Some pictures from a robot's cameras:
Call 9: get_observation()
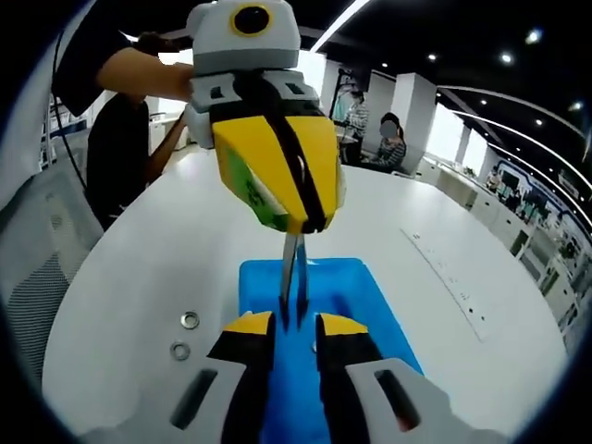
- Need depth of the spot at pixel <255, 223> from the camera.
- Approximately 0.31 metres
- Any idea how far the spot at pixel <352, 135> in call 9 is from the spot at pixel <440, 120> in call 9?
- Approximately 3.60 metres
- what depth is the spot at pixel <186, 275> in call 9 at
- Approximately 0.20 metres
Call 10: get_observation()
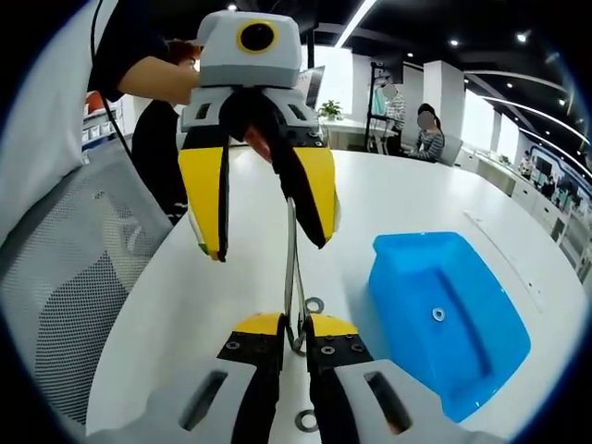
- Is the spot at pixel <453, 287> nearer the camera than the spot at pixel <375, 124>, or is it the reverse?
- The spot at pixel <453, 287>
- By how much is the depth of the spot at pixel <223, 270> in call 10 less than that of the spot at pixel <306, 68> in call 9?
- 3.04 metres
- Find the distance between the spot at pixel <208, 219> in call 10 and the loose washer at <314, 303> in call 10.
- Approximately 0.13 metres
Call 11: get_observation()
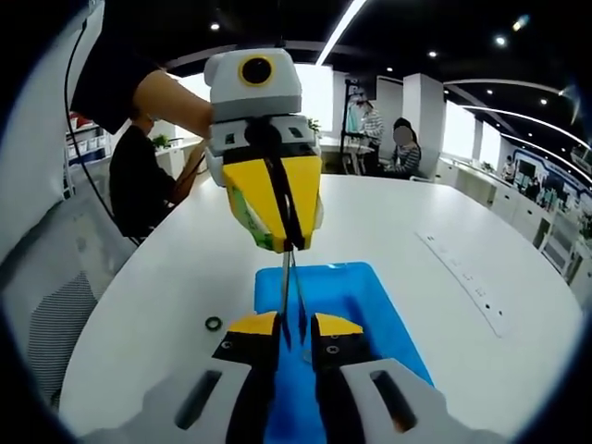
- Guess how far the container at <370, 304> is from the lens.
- Approximately 0.18 metres
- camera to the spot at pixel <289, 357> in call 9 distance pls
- Approximately 0.14 metres
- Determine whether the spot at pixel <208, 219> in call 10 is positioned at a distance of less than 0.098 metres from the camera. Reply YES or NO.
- YES
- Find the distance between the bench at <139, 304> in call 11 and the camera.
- Approximately 0.18 metres
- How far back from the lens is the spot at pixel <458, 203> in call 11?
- Approximately 0.58 metres
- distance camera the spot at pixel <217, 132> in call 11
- Approximately 0.13 metres
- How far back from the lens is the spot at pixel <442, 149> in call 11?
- Approximately 3.48 metres
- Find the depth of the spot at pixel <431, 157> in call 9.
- Approximately 3.93 metres
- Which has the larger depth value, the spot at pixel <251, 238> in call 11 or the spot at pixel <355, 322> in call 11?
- The spot at pixel <251, 238> in call 11
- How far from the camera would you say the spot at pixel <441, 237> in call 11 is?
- Approximately 0.35 metres
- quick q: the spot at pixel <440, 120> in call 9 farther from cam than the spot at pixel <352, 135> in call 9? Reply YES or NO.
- YES
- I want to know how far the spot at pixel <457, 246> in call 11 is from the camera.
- Approximately 0.32 metres
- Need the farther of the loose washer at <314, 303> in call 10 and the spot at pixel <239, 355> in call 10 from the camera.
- The loose washer at <314, 303> in call 10
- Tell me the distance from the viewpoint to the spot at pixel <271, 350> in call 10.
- Approximately 0.07 metres
